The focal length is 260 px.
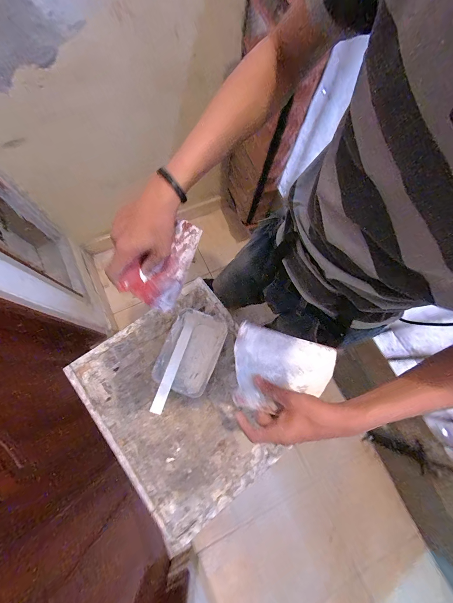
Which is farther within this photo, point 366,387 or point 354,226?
point 366,387

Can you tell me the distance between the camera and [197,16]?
821 millimetres

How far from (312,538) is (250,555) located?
31.8cm

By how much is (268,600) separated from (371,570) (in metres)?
0.500

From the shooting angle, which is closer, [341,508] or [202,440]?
[202,440]

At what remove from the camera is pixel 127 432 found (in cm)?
57.1

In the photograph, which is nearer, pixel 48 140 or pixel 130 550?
pixel 48 140

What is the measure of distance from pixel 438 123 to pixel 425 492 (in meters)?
1.297

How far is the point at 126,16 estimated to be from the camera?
2.368ft

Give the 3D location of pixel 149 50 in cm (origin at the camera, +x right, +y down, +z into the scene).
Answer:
(-25.2, -81.3, 84.4)

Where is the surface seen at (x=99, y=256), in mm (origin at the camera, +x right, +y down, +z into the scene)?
(-774, -276, 1585)

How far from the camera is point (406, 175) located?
10.20 inches

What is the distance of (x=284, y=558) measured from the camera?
1266 millimetres

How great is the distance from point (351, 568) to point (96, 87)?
2259mm

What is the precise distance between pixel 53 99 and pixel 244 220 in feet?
3.040

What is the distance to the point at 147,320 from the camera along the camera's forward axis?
2.119 feet

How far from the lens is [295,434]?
38.3 centimetres

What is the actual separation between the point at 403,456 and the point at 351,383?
33.6cm

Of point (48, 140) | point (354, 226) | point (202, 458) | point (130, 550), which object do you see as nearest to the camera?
point (354, 226)

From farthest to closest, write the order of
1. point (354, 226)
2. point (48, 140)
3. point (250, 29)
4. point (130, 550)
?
point (130, 550) > point (48, 140) > point (250, 29) > point (354, 226)

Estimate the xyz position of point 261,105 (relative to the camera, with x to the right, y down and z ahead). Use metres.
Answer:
(0.046, -0.263, 0.351)

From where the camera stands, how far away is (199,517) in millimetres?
540

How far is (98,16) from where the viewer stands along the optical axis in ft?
2.254
